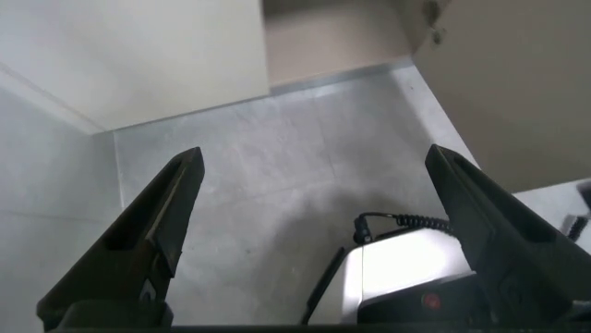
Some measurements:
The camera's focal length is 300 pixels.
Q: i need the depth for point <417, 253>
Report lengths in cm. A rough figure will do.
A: Roughly 55 cm from the viewpoint.
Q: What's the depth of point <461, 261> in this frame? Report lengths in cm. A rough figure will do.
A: Its depth is about 55 cm.
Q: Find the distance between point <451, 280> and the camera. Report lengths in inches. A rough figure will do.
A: About 22 in.
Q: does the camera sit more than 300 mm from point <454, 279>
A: yes
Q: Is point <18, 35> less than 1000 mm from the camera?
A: yes
